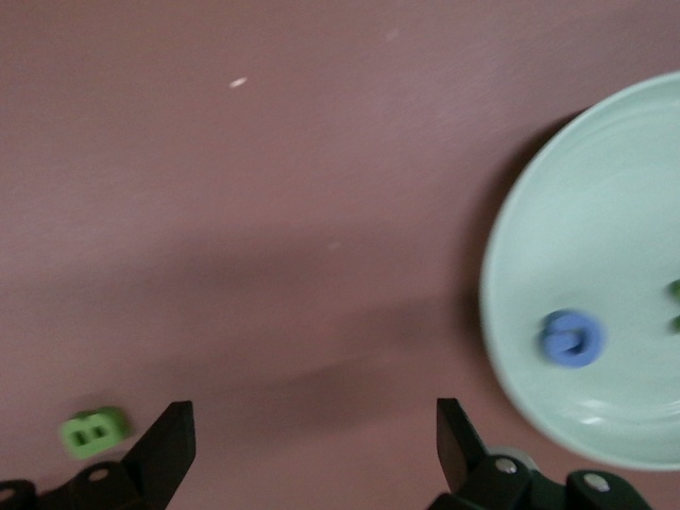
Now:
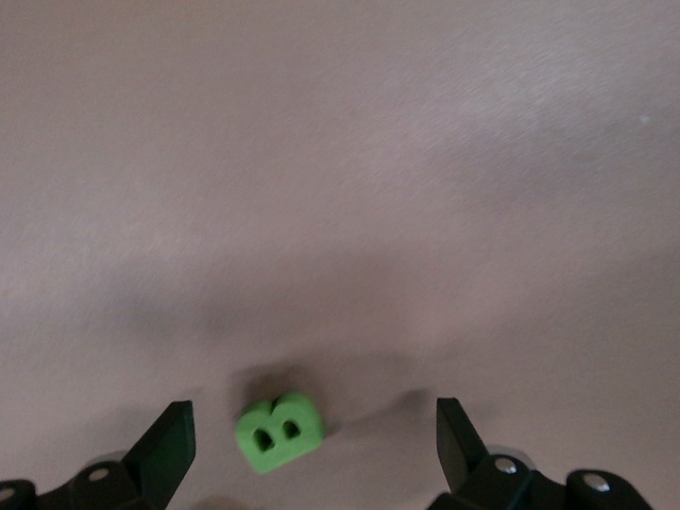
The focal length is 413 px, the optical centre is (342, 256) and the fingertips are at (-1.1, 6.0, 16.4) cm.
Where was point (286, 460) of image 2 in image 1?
[97, 451]
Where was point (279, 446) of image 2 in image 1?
[92, 442]
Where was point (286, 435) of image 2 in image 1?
[98, 435]
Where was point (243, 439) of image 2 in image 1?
[67, 437]
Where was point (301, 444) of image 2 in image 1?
[107, 441]
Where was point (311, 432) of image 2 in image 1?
[114, 434]
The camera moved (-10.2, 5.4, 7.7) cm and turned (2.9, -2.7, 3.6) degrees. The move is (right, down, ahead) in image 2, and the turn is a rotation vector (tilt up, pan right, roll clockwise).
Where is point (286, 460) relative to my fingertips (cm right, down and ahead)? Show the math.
Match in image 1: (97, 451)
Lens distortion: small
With the camera's turn undone = (97, 451) rotated by (-2.9, 2.7, -3.6) degrees = (130, 486)
Parallax in x = 130 - 286 = -156 px
Pixels from centre = 130 - 342 = -212 px
Depth = (focal length * move right - pixels from centre * move ahead) / parallax = (413 * (-10.2) - (-212) * 7.7) / (-156) = (-4212.6 - (-1632.4)) / (-156) = -2580.2 / (-156) = 16.5 cm
Right of the camera = (x - centre x) * depth / focal length = (286 - 342) * 16.5 / 413 = -2.2 cm
Down from the camera = (y - centre y) * depth / focal length = (460 - 256) * 16.5 / 413 = 8.2 cm
From the fingertips = (right, down, depth) - fingertips = (-2.2, 8.2, 16.5) - (-1.1, 6.0, 16.4) = (-1.1, 2.2, 0.1) cm
Between the fingers? no
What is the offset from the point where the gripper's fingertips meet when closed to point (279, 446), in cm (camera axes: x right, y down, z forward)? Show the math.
Match in image 1: (92, 442)
Lens distortion: small
With the camera's turn undone = (92, 442) rotated by (-2.9, 2.7, -3.6) degrees = (125, 477)
Parallax in x = 125 - 279 = -154 px
Pixels from centre = 125 - 342 = -217 px
Depth = (focal length * move right - pixels from centre * move ahead) / parallax = (413 * (-10.2) - (-217) * 7.7) / (-154) = (-4212.6 - (-1670.9)) / (-154) = -2541.7 / (-154) = 16.5 cm
Right of the camera = (x - centre x) * depth / focal length = (279 - 342) * 16.5 / 413 = -2.5 cm
Down from the camera = (y - centre y) * depth / focal length = (446 - 256) * 16.5 / 413 = 7.6 cm
From the fingertips = (right, down, depth) - fingertips = (-2.5, 7.6, 16.5) - (-1.1, 6.0, 16.4) = (-1.4, 1.6, 0.1) cm
Between the fingers? maybe
